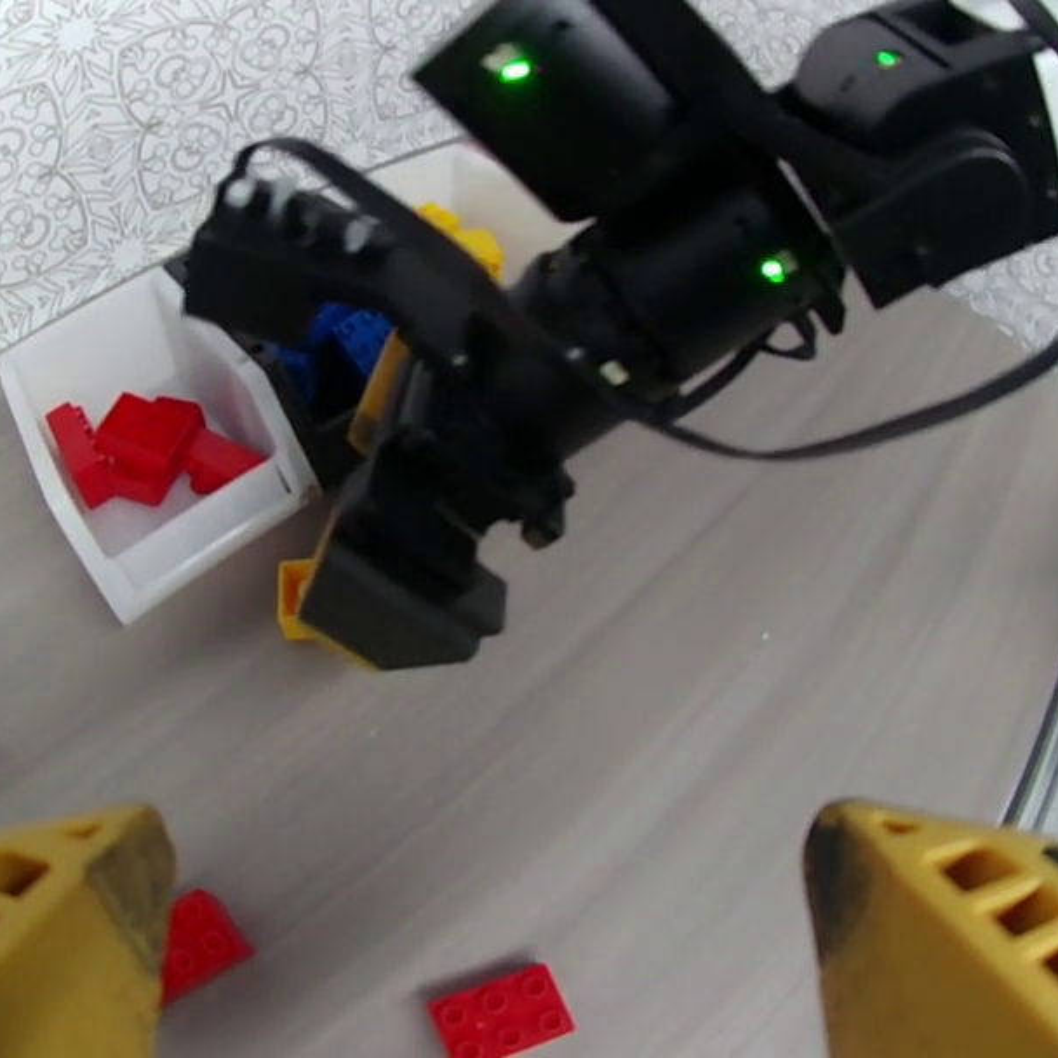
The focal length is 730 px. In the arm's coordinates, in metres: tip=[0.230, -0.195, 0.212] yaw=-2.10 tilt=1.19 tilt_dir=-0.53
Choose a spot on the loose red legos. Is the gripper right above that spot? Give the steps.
Loose red legos: at (502, 1010)
Going straight down, the gripper lands at: (468, 962)
Offset right in the picture: about 0.012 m
Offset up in the picture: about -0.021 m
Picture right, in the arm's axes = (cos(yaw), sin(yaw)) = (cos(-2.10), sin(-2.10)) = (-0.505, -0.863)
Picture up, in the arm's axes = (-sin(yaw), cos(yaw)) = (0.863, -0.505)
Move = offset right * picture right + offset up * picture up = 0.012 * (-0.505, -0.863) + (-0.021) * (0.863, -0.505) = (-0.024, 0.000) m
Target = tip + move = (0.230, -0.195) + (-0.024, 0.000) = (0.206, -0.195) m
Distance to move = sqrt((-0.024)^2 + 0.000^2) = 0.024 m
Lined up (within 0.02 m)? 0.024 >= 0.02, so no
